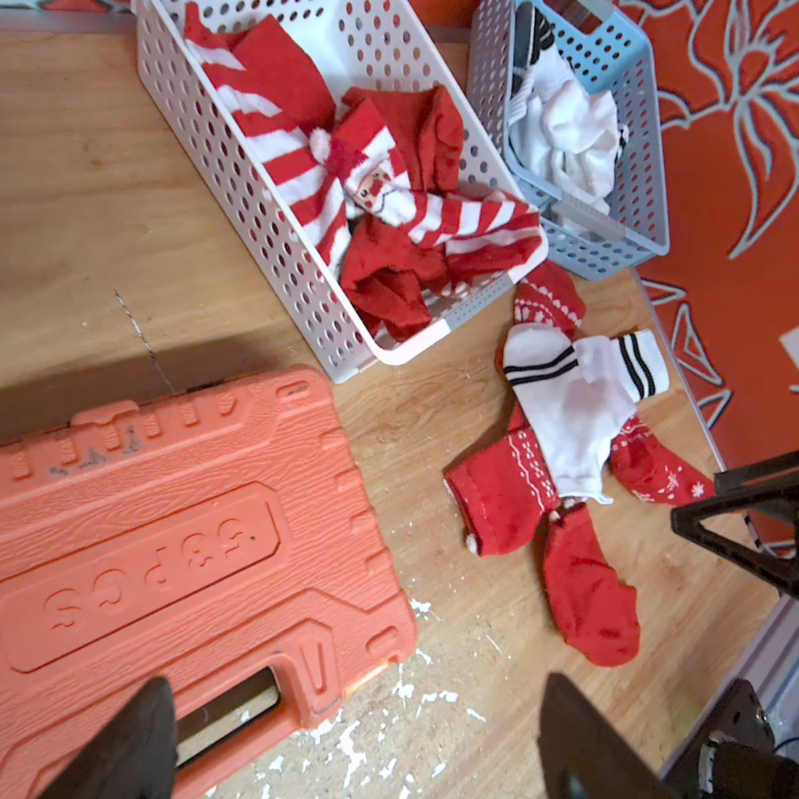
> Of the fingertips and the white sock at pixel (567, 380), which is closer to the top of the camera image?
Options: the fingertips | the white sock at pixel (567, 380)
the white sock at pixel (567, 380)
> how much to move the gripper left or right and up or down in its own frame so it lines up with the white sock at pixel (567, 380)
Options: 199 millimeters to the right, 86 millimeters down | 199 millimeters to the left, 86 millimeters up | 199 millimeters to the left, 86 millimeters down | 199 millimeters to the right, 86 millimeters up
199 millimeters to the right, 86 millimeters down
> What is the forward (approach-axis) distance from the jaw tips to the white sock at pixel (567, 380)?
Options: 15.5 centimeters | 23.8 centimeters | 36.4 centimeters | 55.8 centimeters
36.4 centimeters
